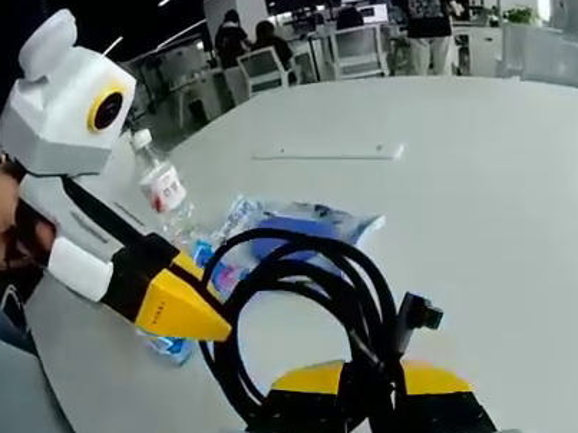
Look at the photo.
Which has the lower depth value, the surface at (466, 326) or the surface at (182, 240)? Tell me briefly.
=> Closer: the surface at (466, 326)
Depth check: which is nearer the camera, the surface at (333, 221) or the surface at (504, 138)? Tell me briefly.
=> The surface at (333, 221) is nearer.
Please verify whether the lens is less than 100 cm from the surface at (412, 116).
=> Yes.
Compute the norm of the vector from the surface at (182, 240) to the surface at (314, 25). Roughly is fine. Tell me briefly.
=> Somewhere around 360 cm.
If I drew a straight line from the surface at (412, 116) to the surface at (504, 138), how long would it be? Roughly is fine. Tell me briefly.
=> Around 21 cm.
Tell me: the surface at (314, 25) or the surface at (278, 125), which is nearer the camera? Tell me briefly.
=> The surface at (278, 125) sits closer.
